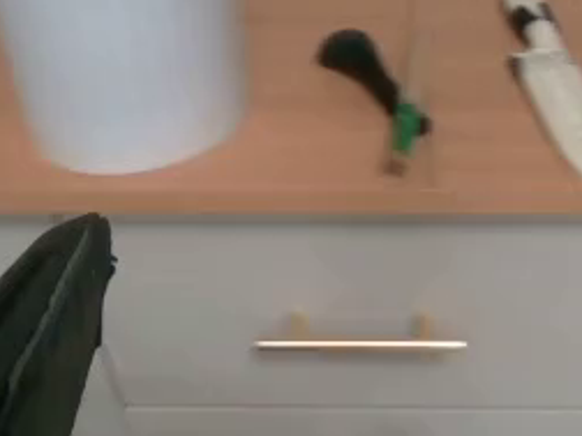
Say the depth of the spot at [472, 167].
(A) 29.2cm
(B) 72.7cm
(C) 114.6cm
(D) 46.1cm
(D)
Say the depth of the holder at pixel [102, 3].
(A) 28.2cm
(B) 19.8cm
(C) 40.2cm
(C)
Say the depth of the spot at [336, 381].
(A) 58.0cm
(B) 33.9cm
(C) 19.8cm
(A)
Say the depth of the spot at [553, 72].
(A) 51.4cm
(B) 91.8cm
(A)
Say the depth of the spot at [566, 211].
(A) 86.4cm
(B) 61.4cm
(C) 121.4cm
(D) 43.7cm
(D)
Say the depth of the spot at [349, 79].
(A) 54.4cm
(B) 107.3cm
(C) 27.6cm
(A)
